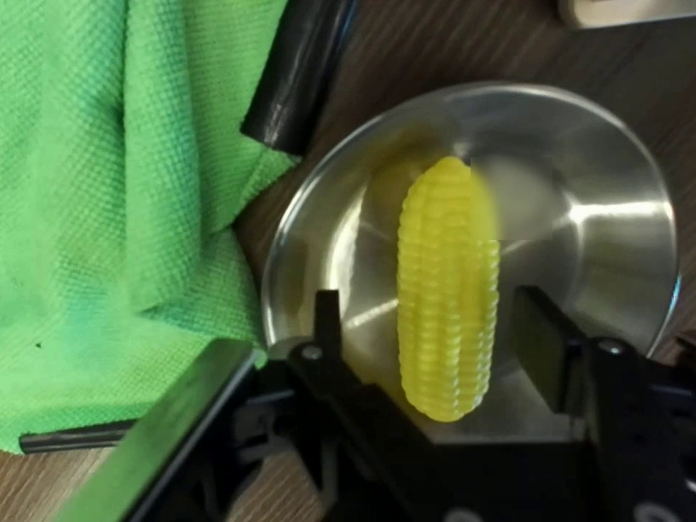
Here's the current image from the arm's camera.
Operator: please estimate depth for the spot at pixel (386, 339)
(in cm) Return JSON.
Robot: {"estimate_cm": 20.4}
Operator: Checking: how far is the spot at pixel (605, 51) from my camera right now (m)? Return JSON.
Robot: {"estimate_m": 0.173}
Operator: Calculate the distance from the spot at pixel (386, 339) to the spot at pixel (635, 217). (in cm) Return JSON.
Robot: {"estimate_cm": 9.8}
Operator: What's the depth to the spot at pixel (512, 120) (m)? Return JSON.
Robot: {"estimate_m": 0.166}
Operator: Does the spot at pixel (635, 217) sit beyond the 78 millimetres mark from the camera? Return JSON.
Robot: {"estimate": true}
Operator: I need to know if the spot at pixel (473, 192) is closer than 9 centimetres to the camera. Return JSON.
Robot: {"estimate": false}
